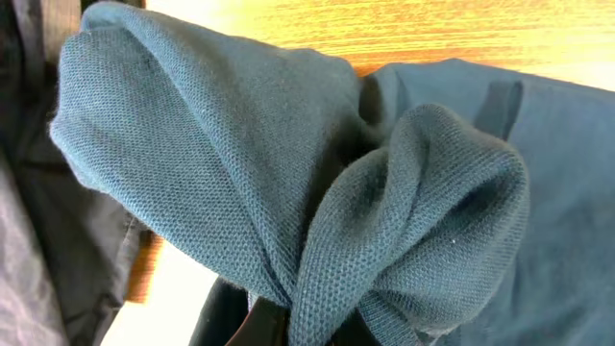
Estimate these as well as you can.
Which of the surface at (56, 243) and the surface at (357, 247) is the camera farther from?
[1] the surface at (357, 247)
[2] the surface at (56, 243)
2
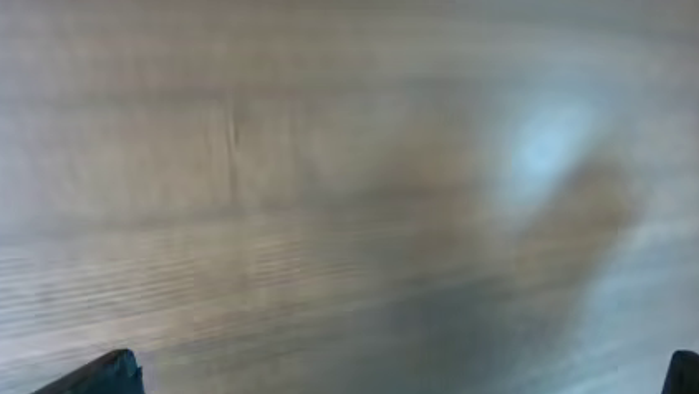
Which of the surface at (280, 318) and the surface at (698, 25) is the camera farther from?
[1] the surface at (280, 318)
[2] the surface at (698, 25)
2
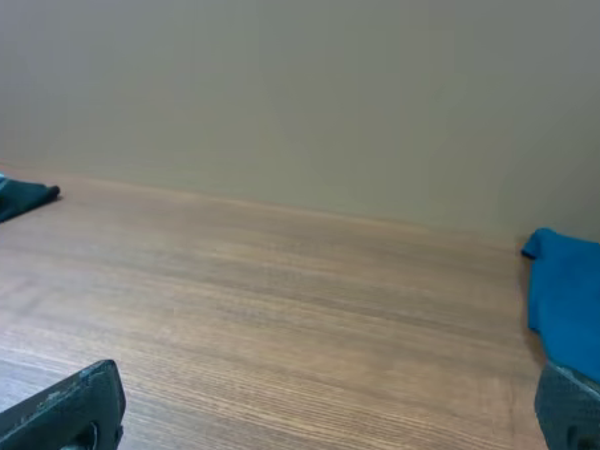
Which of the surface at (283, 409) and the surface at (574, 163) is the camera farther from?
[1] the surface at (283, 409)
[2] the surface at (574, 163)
2
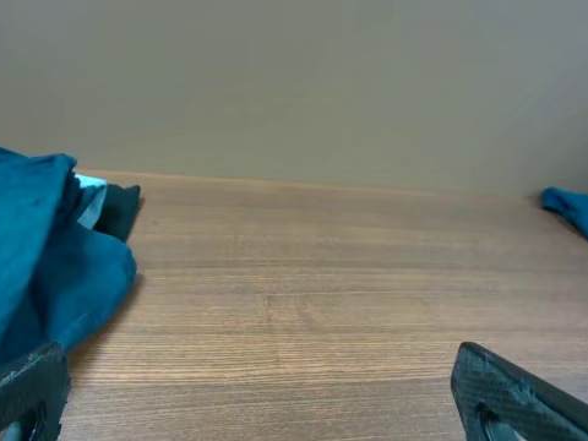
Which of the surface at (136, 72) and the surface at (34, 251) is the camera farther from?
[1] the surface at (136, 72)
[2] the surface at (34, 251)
1
